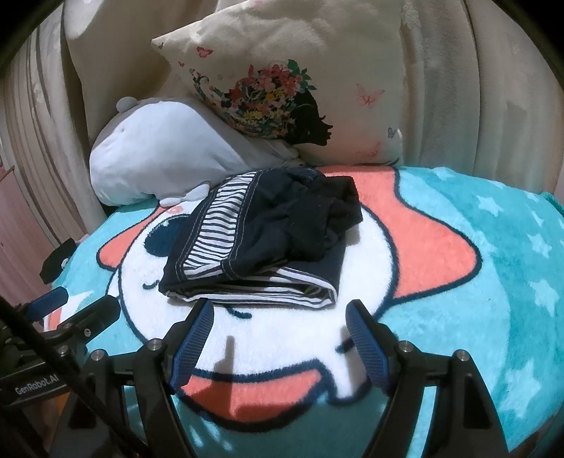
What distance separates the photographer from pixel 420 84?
0.218 metres

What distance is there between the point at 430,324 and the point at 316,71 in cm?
28.9

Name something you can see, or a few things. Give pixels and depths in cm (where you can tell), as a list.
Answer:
- blanket [459, 317]
- floral pillow [282, 81]: 22.0 cm

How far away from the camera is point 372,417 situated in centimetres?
8.9

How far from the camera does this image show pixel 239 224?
197 mm

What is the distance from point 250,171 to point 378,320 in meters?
0.304

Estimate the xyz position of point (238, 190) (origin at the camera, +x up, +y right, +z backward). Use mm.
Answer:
(53, -41, -210)

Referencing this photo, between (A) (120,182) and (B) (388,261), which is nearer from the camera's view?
(B) (388,261)

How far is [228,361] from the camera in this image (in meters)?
0.136

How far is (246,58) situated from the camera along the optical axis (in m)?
0.199

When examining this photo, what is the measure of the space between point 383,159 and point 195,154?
305 millimetres

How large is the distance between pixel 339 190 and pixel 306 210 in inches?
1.72

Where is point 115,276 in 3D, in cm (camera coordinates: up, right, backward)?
(-4.4, -21.7, -22.5)

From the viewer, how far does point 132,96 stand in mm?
321

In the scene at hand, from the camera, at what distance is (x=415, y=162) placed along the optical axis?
32.2cm

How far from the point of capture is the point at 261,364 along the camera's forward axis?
13.0cm

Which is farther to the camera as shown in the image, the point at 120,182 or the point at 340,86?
the point at 120,182

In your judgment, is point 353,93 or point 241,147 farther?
point 241,147
